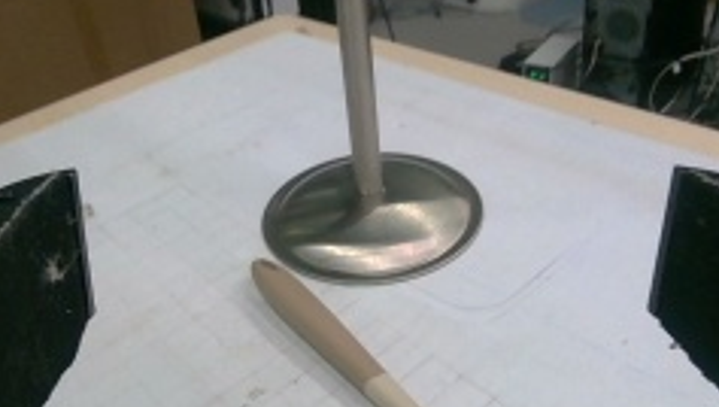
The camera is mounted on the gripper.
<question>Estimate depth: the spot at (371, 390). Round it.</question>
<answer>0.32 m</answer>
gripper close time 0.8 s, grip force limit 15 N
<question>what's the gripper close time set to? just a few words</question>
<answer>0.8 s</answer>
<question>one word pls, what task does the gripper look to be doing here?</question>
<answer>Grasping</answer>
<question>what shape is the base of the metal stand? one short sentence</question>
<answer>It's a round, flat disc.</answer>
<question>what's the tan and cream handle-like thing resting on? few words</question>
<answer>the white tabletop</answer>
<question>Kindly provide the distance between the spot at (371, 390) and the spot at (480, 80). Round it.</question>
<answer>0.37 m</answer>
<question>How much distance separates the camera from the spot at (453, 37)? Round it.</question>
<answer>2.48 m</answer>
